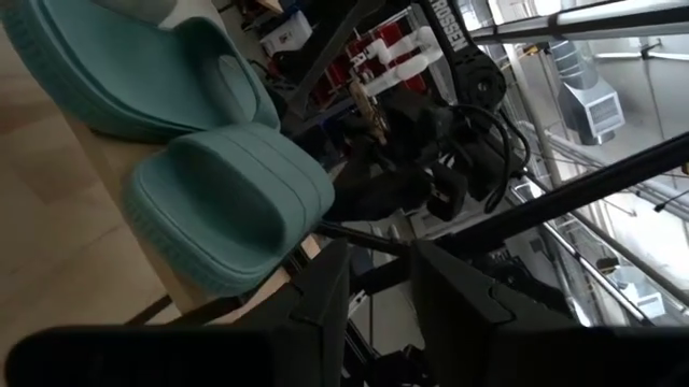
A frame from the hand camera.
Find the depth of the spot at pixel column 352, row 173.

Its depth is about 42.3 centimetres.

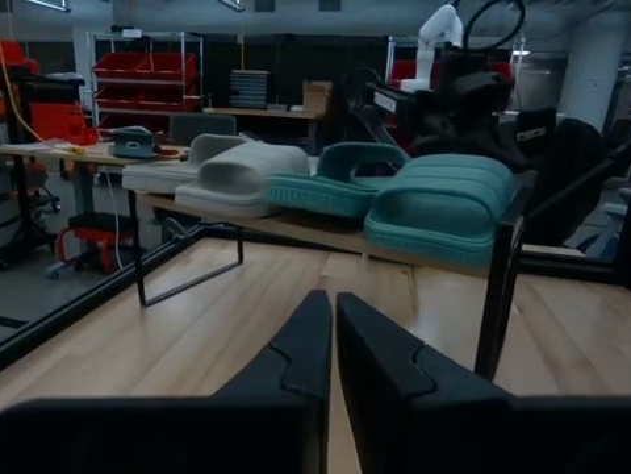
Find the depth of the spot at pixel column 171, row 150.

Its depth is about 250.8 centimetres.

